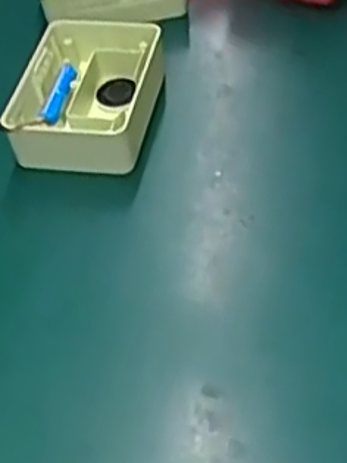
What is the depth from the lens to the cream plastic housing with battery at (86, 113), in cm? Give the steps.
Opposite edges: (10, 97), (158, 97)
True span across the view ≈ 12.9 cm
Span in pixels = 158 − 10 = 148 px
Focal length ≈ 840 px
Depth = focal length × true span ÷ span in pixels = 840 × 12.9 ÷ 148 = 73.2 cm
